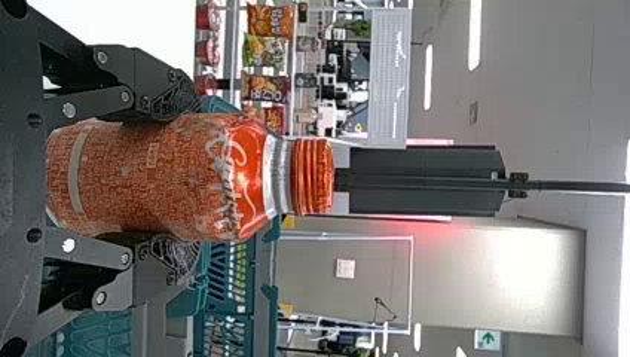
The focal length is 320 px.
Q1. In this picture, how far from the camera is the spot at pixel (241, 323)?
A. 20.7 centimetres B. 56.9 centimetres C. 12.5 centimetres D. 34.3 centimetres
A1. B

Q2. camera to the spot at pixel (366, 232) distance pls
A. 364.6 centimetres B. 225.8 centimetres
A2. B

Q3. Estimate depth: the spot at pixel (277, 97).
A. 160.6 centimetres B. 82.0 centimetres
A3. A

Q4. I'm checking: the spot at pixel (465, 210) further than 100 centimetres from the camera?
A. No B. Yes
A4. B

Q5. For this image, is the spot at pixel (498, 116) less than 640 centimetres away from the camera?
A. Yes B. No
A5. A

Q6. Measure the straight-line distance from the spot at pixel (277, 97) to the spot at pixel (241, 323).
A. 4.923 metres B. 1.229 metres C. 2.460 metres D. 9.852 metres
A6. B

